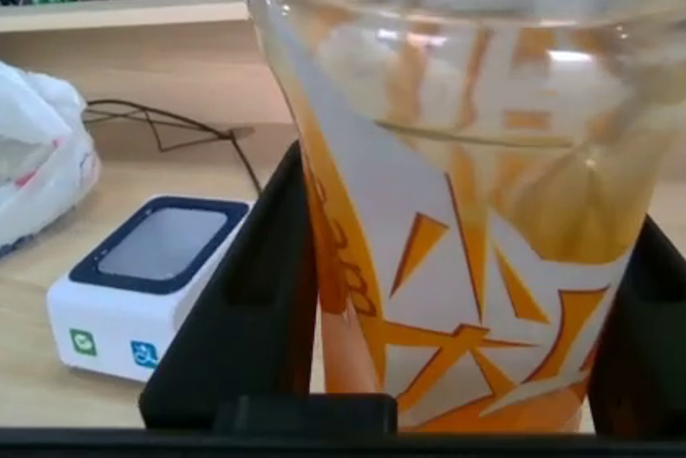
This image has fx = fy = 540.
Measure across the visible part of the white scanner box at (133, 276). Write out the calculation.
Real span ≈ 12.1 cm
Edge pixels: (78, 367), (182, 198)
Apparent span = √((182 - 78)² + (367 - 198)²) = 198 px
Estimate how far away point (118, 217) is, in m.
0.518
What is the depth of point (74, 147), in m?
0.522
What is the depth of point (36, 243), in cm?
48.3
